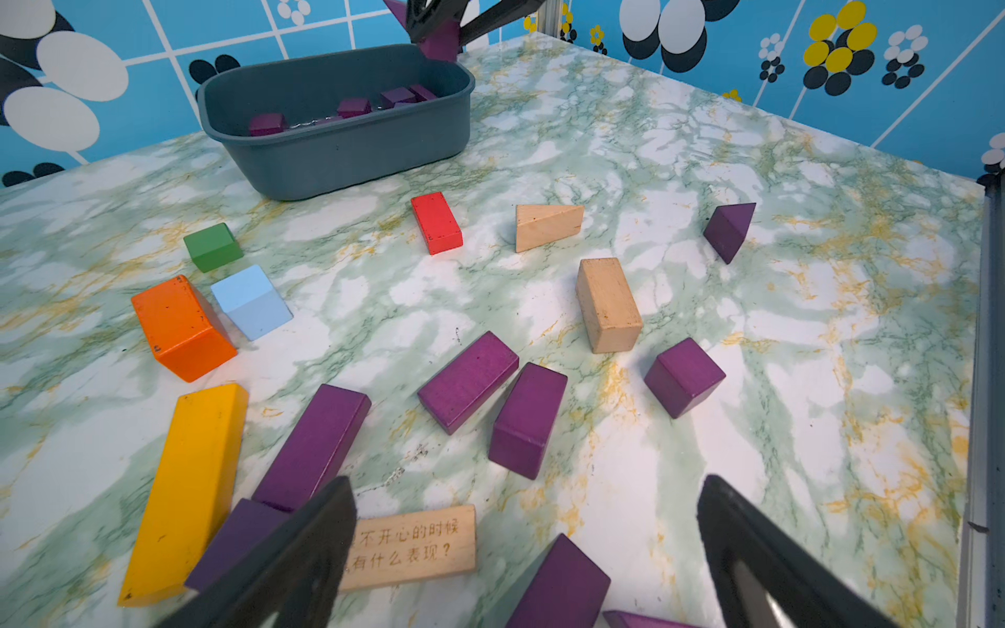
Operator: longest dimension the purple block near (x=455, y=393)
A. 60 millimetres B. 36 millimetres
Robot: A
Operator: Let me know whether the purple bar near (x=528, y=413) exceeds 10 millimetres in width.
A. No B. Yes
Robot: B
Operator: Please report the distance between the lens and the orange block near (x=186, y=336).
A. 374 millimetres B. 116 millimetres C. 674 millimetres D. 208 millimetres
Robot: D
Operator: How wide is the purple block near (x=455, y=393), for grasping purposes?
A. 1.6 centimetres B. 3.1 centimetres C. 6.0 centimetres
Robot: B
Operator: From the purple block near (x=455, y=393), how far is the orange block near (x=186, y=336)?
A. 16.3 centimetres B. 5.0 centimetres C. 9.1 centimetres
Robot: A
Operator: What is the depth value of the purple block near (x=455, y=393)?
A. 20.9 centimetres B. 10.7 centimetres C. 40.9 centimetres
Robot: A
